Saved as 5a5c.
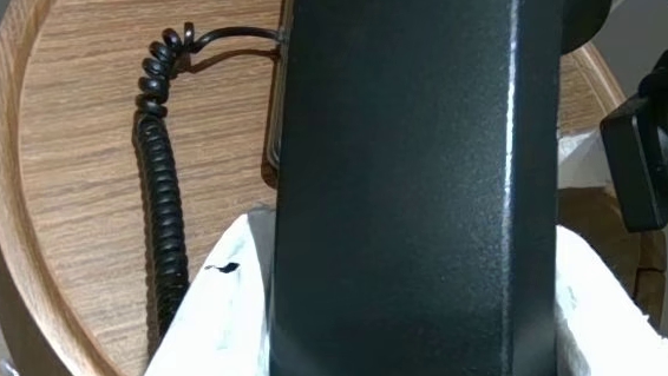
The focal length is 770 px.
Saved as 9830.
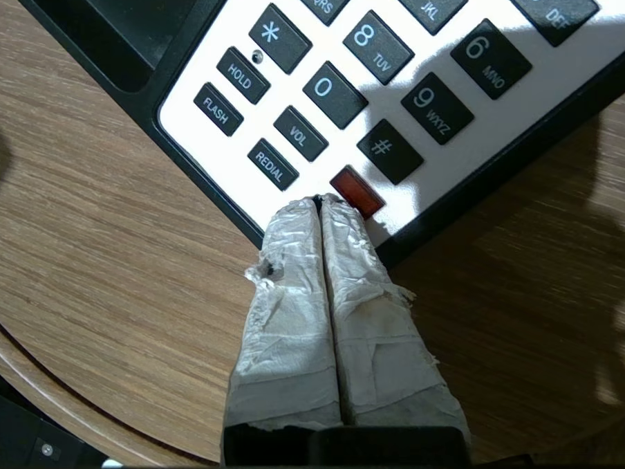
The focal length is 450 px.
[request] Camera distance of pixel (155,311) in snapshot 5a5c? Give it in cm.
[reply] Maybe 36.4 cm.
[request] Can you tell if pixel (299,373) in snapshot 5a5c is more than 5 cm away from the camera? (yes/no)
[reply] Yes
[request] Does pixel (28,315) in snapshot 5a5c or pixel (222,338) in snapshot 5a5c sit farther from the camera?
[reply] Pixel (28,315) in snapshot 5a5c is further.
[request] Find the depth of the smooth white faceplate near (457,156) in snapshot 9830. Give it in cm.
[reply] Roughly 10.8 cm.
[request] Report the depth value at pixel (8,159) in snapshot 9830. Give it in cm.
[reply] It's roughly 17.8 cm from the lens.
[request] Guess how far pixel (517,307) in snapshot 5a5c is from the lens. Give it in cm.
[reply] Around 8.5 cm.
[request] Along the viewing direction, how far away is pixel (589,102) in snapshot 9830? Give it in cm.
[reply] 9.7 cm or so.
